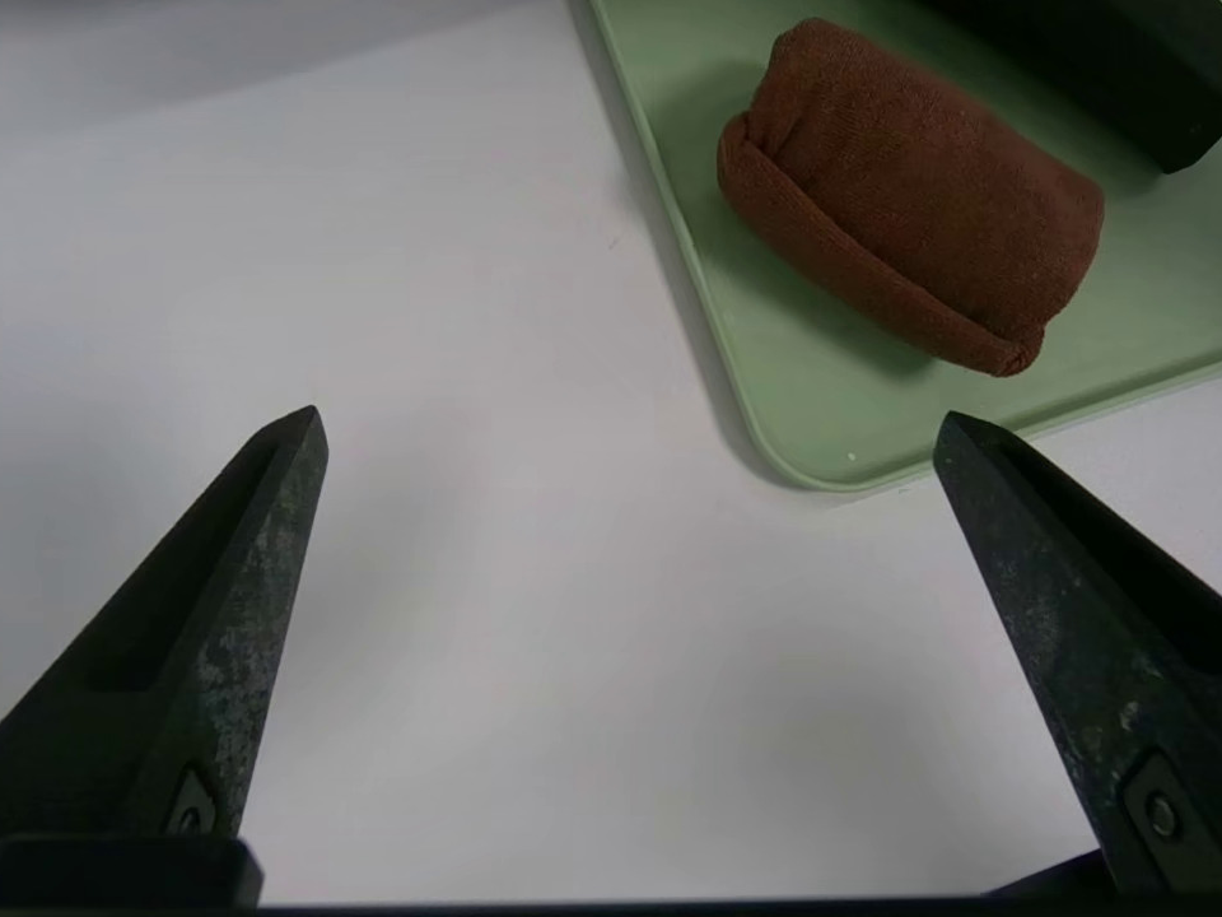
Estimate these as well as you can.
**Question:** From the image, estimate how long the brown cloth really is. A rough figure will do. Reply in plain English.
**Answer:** I'd put the brown cloth at 0.11 m.

